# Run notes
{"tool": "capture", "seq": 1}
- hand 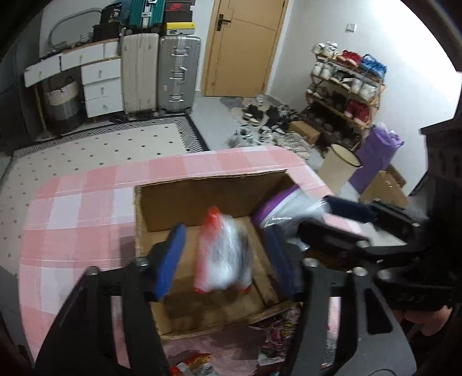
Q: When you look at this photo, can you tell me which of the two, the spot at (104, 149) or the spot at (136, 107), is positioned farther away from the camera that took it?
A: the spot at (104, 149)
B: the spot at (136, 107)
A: B
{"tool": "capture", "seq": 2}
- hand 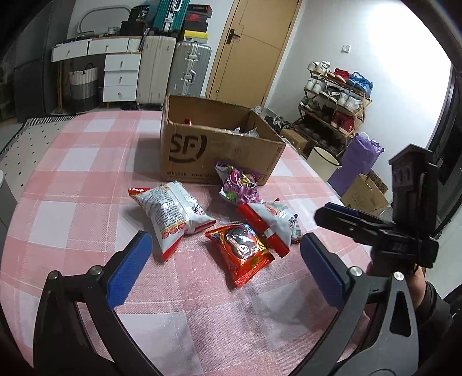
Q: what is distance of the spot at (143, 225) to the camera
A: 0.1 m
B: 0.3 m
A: B
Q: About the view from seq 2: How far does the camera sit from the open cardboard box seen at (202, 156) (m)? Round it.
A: 0.3 m.
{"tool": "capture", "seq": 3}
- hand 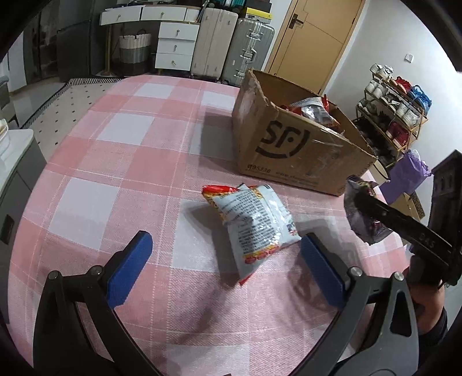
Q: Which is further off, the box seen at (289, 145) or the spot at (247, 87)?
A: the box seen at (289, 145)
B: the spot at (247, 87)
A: B
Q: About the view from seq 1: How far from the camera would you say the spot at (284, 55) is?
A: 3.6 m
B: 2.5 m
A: B
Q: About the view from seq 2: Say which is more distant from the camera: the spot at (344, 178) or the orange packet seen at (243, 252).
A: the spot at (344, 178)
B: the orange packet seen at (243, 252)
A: A
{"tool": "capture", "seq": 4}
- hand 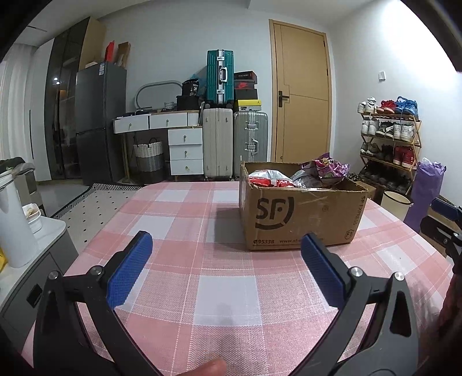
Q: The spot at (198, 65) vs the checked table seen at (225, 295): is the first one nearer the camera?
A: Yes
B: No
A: B
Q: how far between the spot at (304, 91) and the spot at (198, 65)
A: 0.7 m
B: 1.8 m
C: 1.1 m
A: B
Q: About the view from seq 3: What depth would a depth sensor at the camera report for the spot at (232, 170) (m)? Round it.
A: 0.3 m.
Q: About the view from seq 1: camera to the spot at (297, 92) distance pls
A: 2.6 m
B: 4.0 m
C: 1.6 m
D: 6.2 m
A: A
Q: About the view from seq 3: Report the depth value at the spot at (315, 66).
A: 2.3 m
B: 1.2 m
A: A
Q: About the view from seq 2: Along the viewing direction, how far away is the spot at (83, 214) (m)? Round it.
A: 0.2 m.
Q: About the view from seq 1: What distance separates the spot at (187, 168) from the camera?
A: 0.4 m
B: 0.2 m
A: A
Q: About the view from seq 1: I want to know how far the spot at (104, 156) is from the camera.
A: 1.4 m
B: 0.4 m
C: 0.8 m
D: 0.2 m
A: A
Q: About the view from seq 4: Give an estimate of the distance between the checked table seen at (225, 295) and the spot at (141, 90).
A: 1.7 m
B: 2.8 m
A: B
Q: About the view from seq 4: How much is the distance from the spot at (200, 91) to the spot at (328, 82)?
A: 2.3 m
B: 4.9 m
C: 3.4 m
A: A
